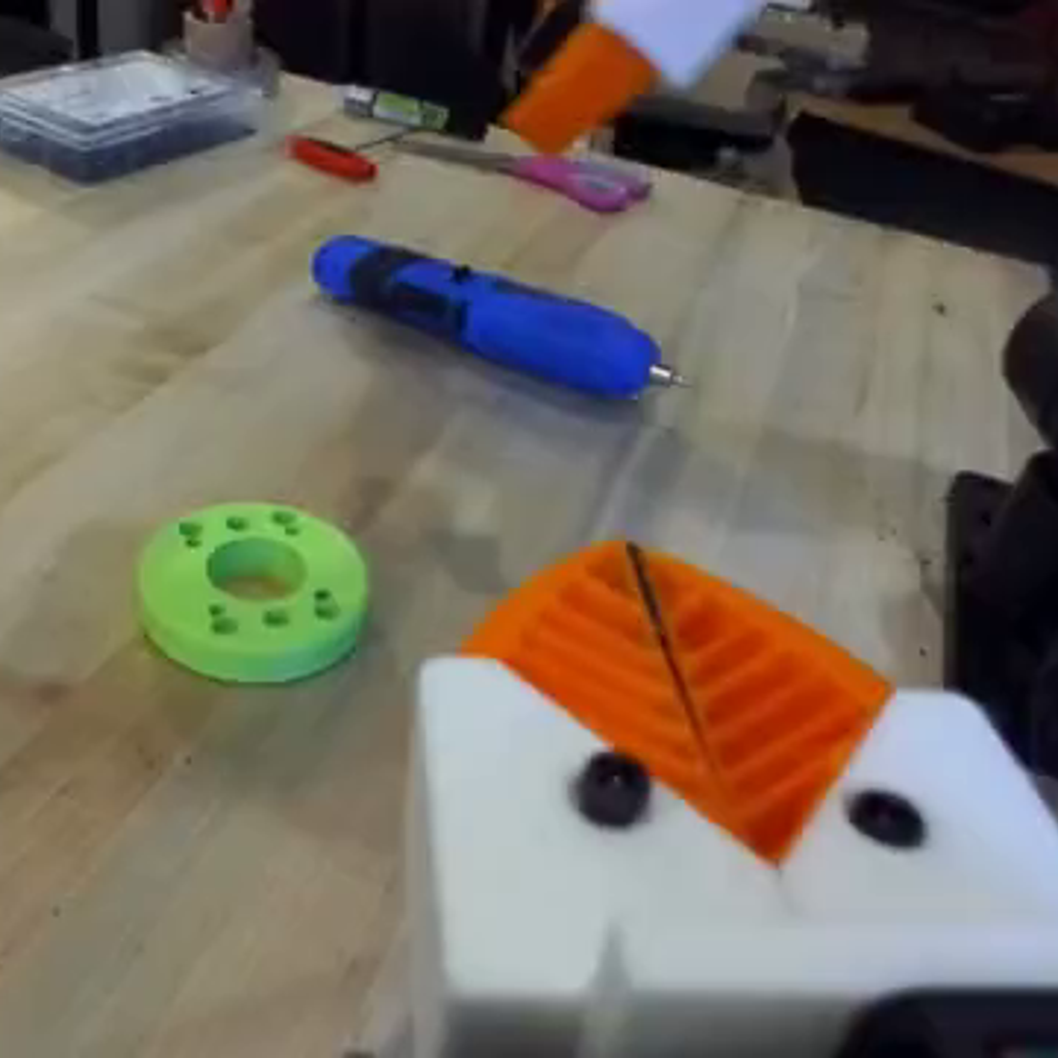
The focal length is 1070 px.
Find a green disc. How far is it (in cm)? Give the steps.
Position in the image: (251, 571)
Edge pixels: (139, 593), (365, 593)
Size in pixels = 365 - 139 = 226 px
Physical size: about 8.4 cm
Distance = focal length * physical size / size in pixels = 1070 * 8.4 / 226 = 39.8 cm
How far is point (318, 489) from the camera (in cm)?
49.0
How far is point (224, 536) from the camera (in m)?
0.424
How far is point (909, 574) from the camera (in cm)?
49.4
